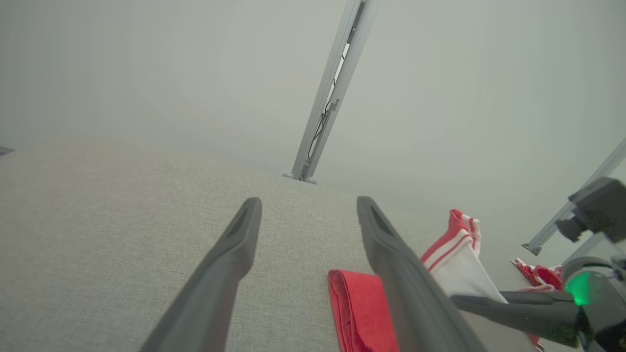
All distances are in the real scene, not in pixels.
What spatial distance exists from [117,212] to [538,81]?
0.966 meters

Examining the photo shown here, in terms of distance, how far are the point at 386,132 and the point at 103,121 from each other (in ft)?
2.693

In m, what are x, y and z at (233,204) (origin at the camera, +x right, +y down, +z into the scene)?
(-0.109, 0.048, 0.338)

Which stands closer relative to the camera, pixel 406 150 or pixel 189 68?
pixel 189 68

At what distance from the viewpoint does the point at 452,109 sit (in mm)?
680

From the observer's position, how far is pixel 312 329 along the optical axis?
0.708ft

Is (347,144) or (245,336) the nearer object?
(245,336)

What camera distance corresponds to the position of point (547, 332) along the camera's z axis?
14.8cm

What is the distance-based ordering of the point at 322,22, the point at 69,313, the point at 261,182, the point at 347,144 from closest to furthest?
the point at 69,313, the point at 261,182, the point at 322,22, the point at 347,144

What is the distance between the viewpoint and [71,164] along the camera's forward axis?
0.317 metres

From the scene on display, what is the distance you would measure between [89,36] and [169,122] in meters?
0.272

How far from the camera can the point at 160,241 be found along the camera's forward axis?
0.247 metres

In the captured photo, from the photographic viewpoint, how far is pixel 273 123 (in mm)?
696

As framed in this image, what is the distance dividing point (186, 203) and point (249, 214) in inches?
10.13

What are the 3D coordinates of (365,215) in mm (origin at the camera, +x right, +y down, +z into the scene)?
(21, 18, 92)

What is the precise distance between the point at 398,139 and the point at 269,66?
42.2cm

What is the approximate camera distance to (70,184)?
28.3cm

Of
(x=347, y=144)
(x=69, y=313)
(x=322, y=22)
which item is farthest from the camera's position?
(x=347, y=144)

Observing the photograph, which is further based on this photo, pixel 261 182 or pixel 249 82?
pixel 249 82

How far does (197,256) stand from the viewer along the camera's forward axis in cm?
24.5

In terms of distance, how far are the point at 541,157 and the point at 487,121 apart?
9.72 inches

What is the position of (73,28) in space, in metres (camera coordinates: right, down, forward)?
(-0.585, -0.348, 0.559)

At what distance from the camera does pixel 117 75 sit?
620 millimetres
